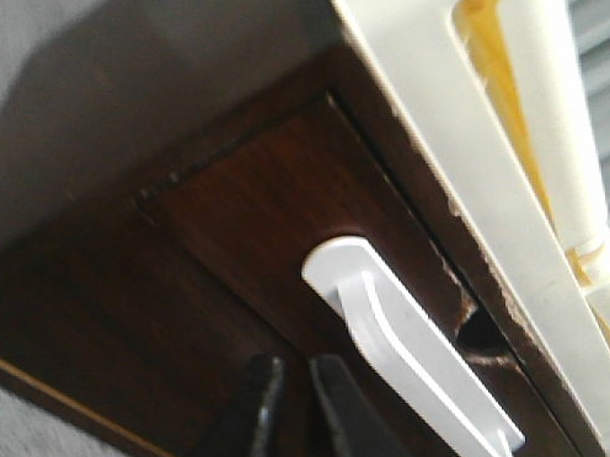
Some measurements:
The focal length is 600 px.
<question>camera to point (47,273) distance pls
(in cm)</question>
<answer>22.9 cm</answer>
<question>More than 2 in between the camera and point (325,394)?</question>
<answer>yes</answer>
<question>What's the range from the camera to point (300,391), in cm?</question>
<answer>15.8 cm</answer>
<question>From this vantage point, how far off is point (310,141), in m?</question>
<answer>0.204 m</answer>
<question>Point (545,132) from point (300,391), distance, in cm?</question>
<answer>13.7 cm</answer>
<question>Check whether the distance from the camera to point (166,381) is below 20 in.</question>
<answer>yes</answer>
